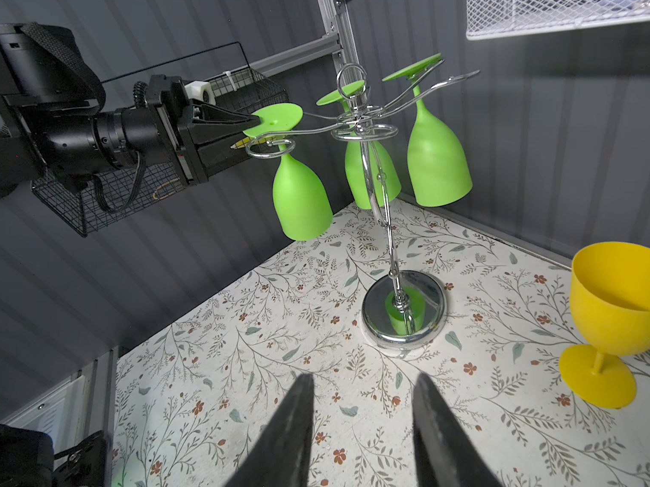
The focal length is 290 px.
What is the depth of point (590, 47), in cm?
35.4
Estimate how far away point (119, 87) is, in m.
0.494
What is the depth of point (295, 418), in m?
0.071
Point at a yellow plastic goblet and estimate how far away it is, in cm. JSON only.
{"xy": [633, 288], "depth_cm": 30.0}
